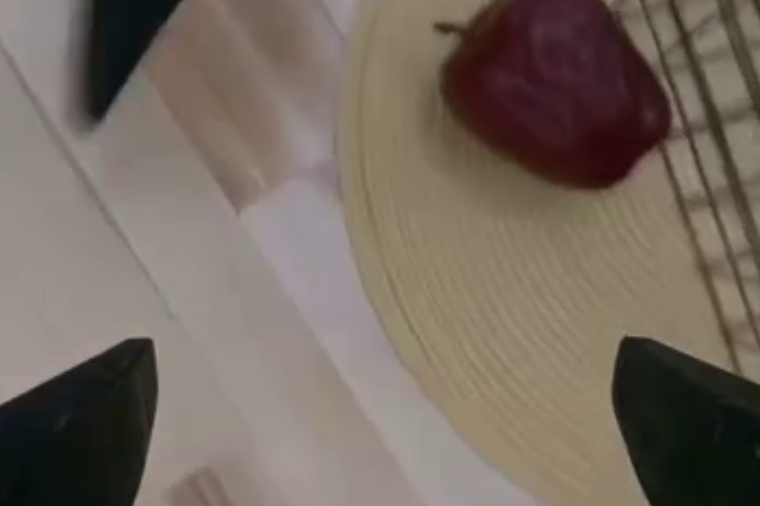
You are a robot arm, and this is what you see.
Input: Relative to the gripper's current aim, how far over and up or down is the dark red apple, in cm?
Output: Right by 7.1 cm and up by 2.6 cm.
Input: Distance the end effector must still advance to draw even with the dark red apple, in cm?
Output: 16.0 cm.
